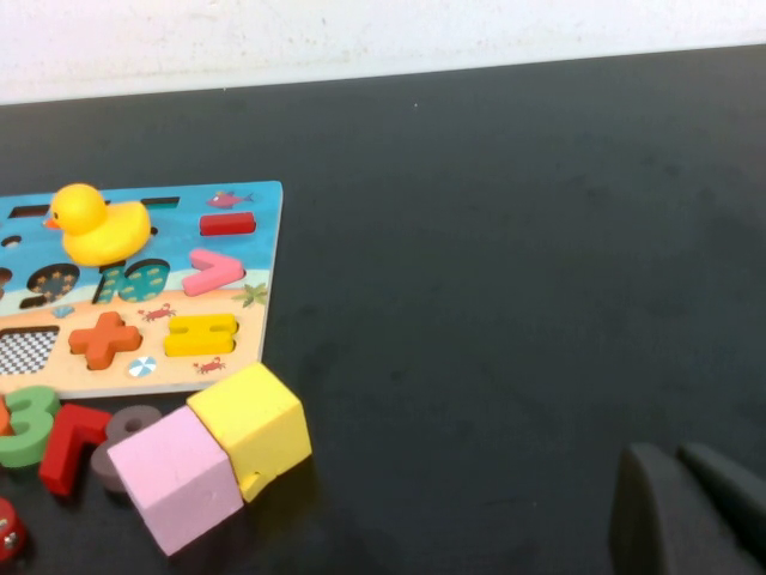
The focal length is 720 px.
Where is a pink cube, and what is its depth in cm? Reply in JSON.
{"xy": [180, 478], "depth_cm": 27.2}
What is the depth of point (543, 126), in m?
0.510
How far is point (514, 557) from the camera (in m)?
0.293
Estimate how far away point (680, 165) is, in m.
0.466
